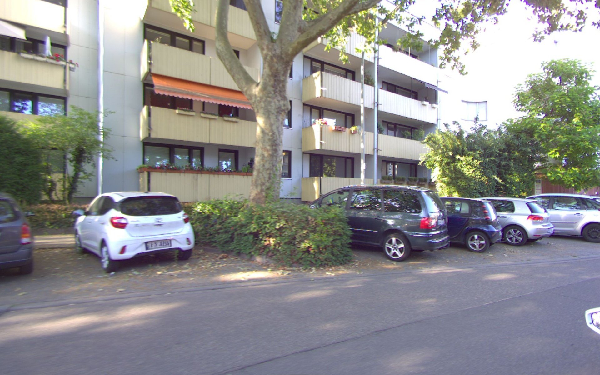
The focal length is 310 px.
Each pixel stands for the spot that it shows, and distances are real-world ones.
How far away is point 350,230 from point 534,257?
15.8ft

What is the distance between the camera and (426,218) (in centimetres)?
703

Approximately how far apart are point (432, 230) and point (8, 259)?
26.6ft

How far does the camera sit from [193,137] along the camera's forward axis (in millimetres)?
14510

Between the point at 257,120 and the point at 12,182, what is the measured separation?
8.74m

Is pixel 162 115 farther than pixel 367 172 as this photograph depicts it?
No

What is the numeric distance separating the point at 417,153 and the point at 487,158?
5.47 meters

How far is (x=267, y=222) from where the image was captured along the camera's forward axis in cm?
679

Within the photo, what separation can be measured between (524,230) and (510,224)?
49 cm

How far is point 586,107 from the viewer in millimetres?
16870

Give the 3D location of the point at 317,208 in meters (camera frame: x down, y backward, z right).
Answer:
(0.46, -7.72, 0.39)

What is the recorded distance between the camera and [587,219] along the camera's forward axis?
1095 cm

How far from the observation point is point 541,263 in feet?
24.3

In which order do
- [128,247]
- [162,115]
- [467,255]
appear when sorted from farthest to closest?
[162,115] > [467,255] > [128,247]

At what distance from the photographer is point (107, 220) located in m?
5.92

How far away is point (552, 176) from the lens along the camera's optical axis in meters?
17.1

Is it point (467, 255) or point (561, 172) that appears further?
point (561, 172)

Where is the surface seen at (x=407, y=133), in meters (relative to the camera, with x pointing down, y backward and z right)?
(-3.77, -21.47, 7.33)

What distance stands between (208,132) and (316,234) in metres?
10.2

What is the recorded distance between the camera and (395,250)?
7391mm

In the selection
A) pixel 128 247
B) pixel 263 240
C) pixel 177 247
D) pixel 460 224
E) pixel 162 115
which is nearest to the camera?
pixel 128 247

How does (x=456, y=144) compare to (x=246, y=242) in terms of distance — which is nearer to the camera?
(x=246, y=242)

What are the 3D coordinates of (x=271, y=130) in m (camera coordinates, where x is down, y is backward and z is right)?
(-1.47, -7.93, -0.79)
